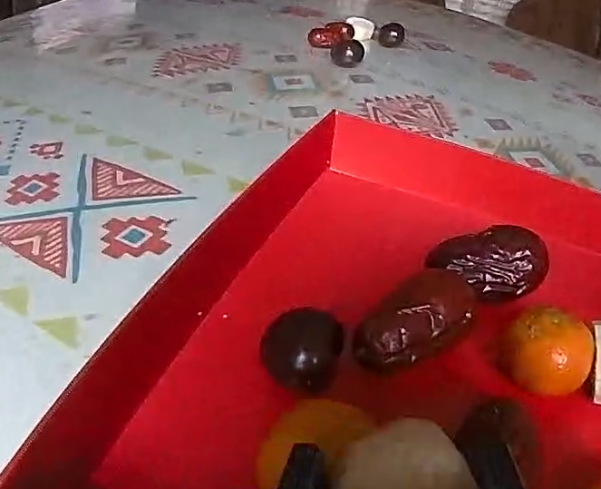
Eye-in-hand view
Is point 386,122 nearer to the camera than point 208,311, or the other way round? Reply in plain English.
For point 208,311 versus point 386,122, closer to the camera is point 208,311.
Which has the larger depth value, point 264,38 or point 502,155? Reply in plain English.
Comparing point 502,155 and point 264,38, the more distant object is point 264,38.
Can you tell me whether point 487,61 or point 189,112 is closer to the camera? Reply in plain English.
Between point 487,61 and point 189,112, the one closer to the camera is point 189,112.
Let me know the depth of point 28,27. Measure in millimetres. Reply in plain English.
Seen from the camera, point 28,27 lies at a depth of 534 mm.
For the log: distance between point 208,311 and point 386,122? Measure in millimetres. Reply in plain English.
The Euclidean distance from point 208,311 to point 386,122 measures 214 mm.
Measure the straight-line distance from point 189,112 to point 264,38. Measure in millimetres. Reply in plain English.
The distance of point 189,112 from point 264,38 is about 186 mm.
